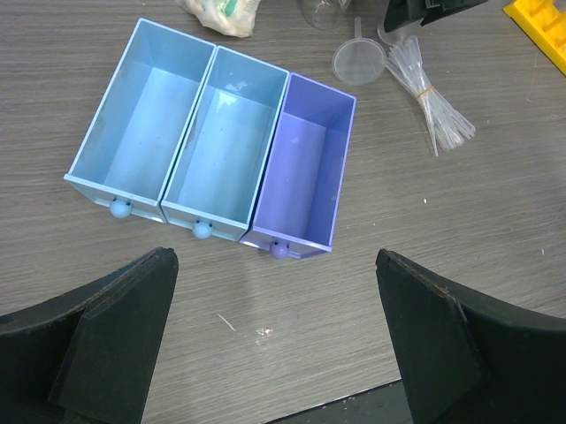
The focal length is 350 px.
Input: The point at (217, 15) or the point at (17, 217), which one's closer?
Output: point at (17, 217)
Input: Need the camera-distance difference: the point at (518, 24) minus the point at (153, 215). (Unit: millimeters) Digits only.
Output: 215
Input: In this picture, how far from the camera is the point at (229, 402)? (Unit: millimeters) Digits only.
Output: 329
